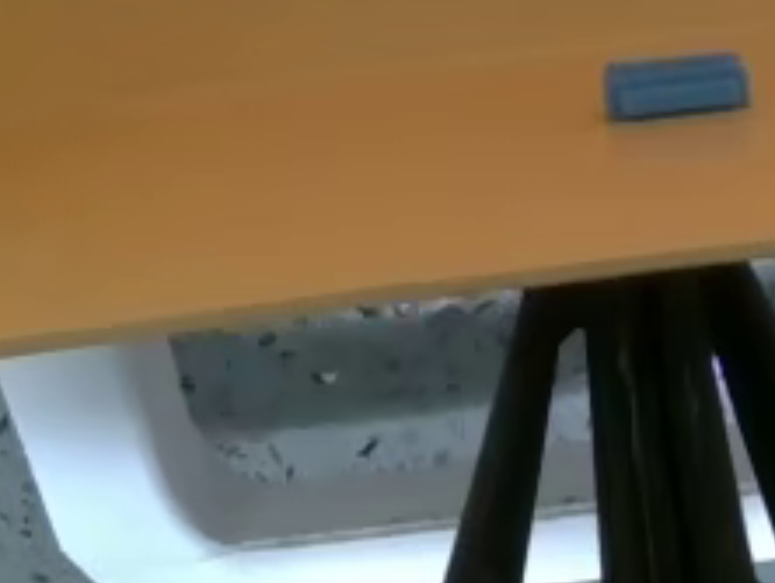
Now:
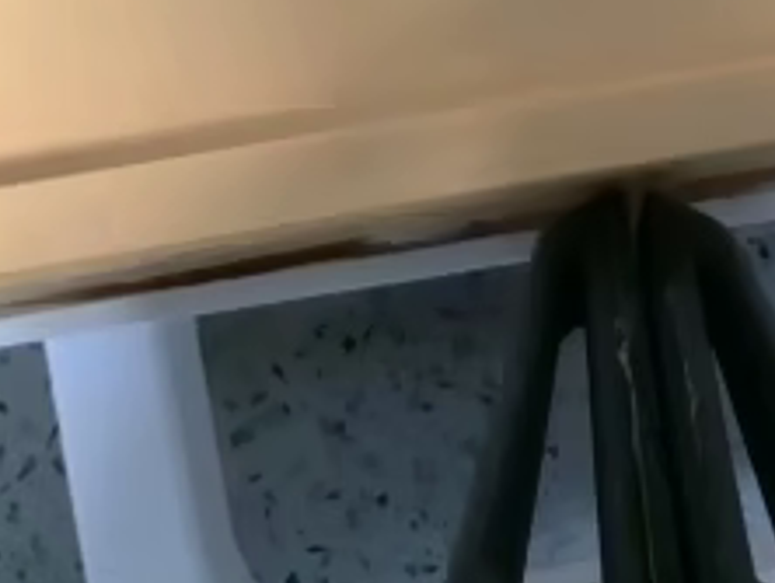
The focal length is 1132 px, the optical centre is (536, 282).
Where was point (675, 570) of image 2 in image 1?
on the gripper
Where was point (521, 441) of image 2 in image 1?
on the gripper
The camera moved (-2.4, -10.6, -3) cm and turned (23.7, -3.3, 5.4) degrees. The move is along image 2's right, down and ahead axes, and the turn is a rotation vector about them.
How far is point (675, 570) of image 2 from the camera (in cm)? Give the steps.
Same point in image 1: it moves with the camera, so can't triangulate
Depth by eye ≈ 8.2 cm
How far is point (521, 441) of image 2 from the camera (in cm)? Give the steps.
Same point in image 1: it moves with the camera, so can't triangulate
Depth by eye ≈ 9.4 cm
